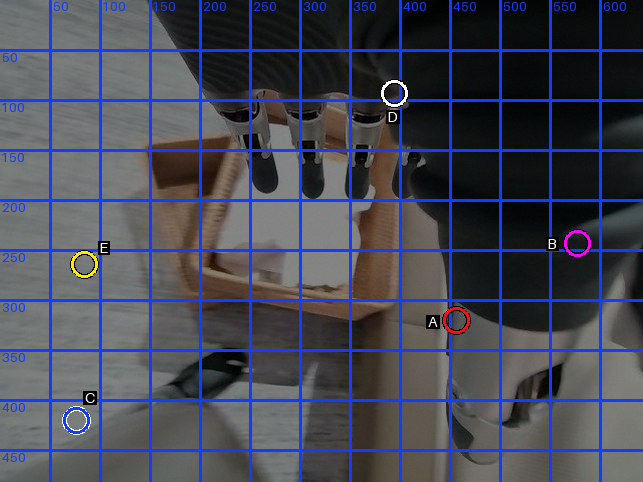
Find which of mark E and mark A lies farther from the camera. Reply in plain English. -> Mark E is the farther one.
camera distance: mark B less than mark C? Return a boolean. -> True
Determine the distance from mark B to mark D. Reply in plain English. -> Roughly 70 mm.
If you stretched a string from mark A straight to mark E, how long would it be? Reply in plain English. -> Estimated: 639 mm.
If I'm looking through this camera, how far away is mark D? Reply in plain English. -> The depth is 96 mm.
